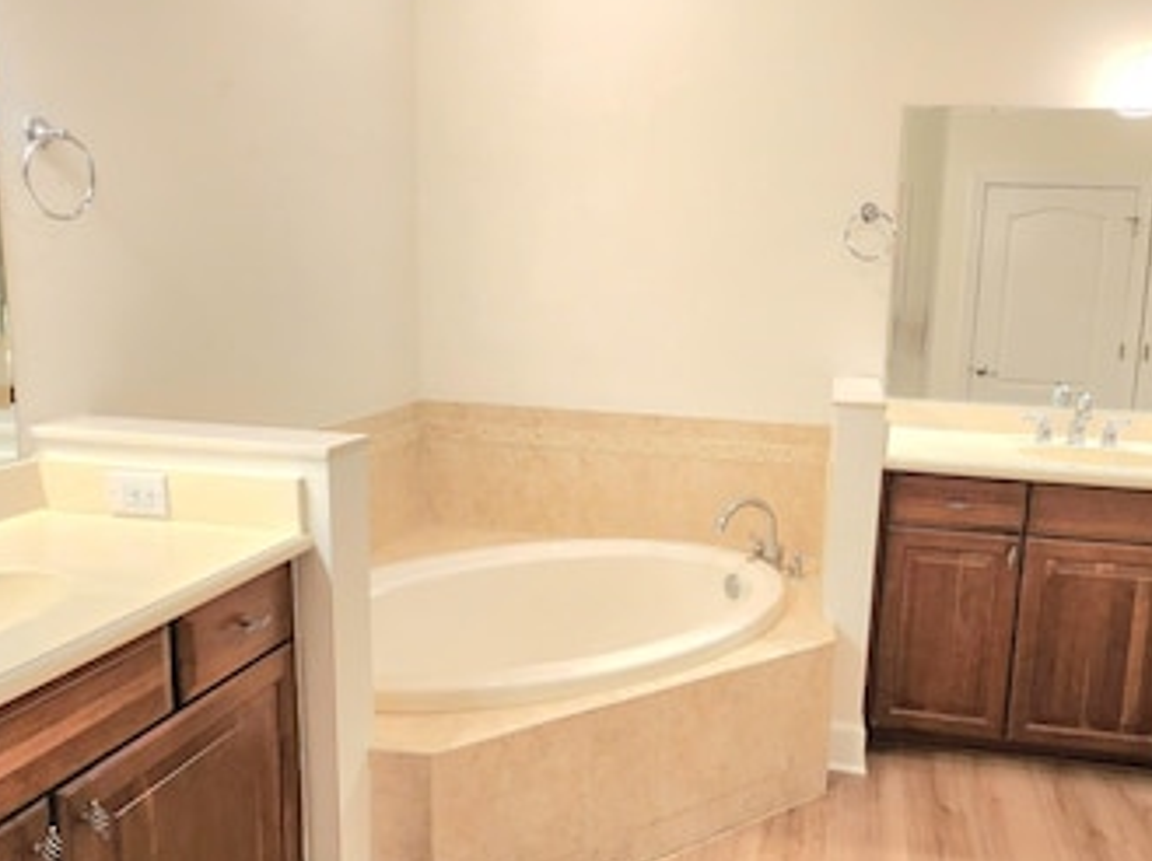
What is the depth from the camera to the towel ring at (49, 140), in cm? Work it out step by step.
Edges: (58, 126), (58, 222)
Real size parallel to the image plane ≈ 18.0 cm
Size in pixels = 222 − 126 = 96 px
Focal length ≈ 980 px
Depth = focal length × real size / size in pixels = 980 × 18.0 / 96 = 183.8 cm
